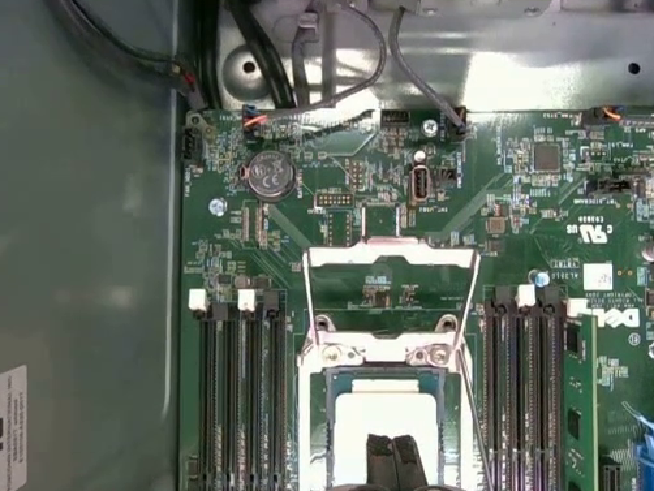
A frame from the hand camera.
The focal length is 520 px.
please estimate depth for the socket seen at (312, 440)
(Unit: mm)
224 mm.
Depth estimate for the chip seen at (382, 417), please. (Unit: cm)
21.6 cm.
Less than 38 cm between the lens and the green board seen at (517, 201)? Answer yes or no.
Yes.
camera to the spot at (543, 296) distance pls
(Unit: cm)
20.5 cm.
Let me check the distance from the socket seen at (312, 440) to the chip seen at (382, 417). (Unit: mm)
33 mm.
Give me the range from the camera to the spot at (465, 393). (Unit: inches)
8.6 in.
